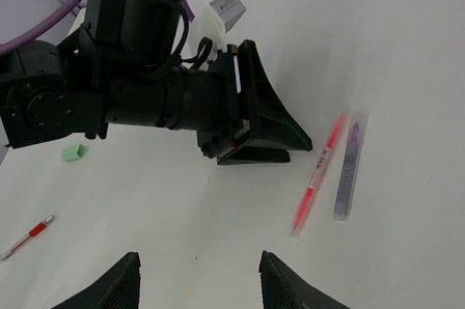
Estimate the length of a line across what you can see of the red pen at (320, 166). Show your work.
True size ≈ 14.2 cm
Endpoints: (294, 233), (342, 113)
Size in the image = √((342 − 294)² + (233 − 113)²) = 129 px
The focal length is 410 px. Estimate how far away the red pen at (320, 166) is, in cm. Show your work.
Distance = focal length × true size / size in the image = 410 × 14.2 / 129 = 45.1 cm
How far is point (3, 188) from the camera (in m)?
0.765
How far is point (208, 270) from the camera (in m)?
0.447
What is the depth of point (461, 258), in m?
0.323
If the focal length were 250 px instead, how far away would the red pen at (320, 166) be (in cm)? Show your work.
Distance = focal length × true size / size in the image = 250 × 14.2 / 129 = 27.5 cm
